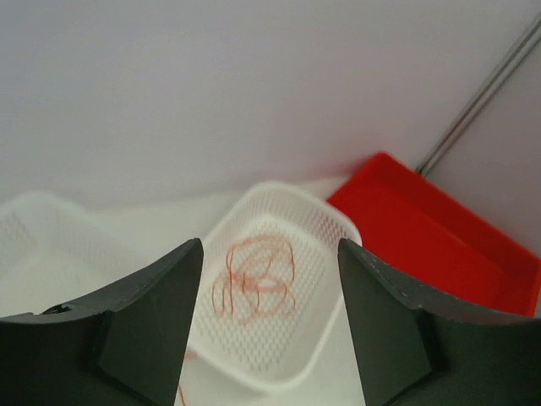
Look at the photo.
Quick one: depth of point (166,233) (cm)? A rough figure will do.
Around 63 centimeters.

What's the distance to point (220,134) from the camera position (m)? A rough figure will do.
It's roughly 0.59 meters from the lens.

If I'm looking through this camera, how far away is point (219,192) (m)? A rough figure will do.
It's roughly 0.72 meters from the lens.

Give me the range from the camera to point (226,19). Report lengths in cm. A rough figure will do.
Close to 44 centimeters.

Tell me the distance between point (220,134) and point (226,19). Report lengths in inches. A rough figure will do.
Straight line: 8 inches.

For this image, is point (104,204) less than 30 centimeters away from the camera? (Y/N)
N.

